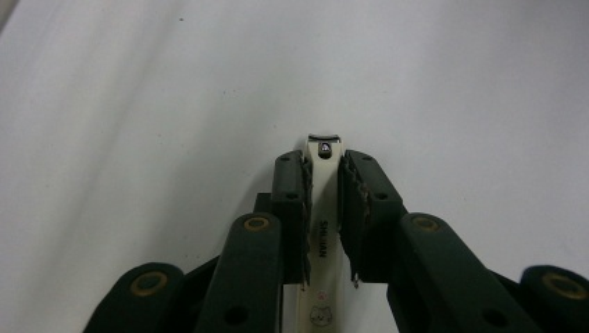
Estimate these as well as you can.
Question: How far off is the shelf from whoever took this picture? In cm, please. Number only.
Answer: Not visible.

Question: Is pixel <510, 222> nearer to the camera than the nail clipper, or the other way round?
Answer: nail clipper

